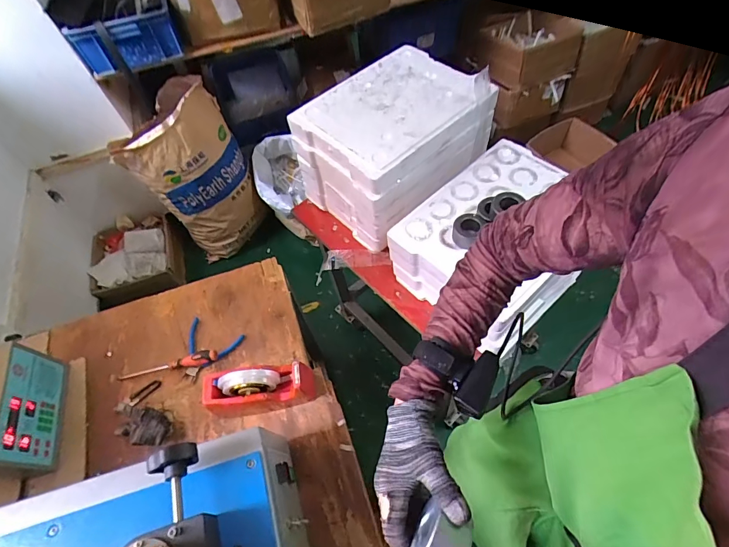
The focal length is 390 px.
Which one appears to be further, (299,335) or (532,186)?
(299,335)

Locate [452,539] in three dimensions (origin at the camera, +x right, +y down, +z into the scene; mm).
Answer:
(77, 234, 346)

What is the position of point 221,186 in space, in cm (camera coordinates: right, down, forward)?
(-54.6, -33.1, 149.3)

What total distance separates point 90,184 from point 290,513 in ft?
4.835

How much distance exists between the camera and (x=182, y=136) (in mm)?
1312

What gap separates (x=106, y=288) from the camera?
152.9 cm

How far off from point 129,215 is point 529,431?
1.716 meters

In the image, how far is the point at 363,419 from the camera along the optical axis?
1365mm

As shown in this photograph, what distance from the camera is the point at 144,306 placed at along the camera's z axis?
3.093 feet

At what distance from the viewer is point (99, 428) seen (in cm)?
80.5

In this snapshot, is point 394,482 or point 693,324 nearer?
point 693,324

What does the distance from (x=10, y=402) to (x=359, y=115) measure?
0.871m

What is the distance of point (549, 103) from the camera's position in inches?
69.99

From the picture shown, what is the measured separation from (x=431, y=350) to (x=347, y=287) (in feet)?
3.180

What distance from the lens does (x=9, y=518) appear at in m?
0.530

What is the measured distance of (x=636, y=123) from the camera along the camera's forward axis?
2053mm

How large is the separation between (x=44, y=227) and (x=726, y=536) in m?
1.939

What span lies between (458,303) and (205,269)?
4.987 feet

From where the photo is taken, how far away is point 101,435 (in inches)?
31.34

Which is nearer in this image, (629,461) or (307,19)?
(629,461)

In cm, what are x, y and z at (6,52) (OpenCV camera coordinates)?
(-103.3, -63.7, 113.2)

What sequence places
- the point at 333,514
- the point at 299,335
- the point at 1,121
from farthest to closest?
the point at 1,121 → the point at 299,335 → the point at 333,514

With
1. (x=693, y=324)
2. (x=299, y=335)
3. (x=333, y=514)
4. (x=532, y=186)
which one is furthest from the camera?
(x=299, y=335)
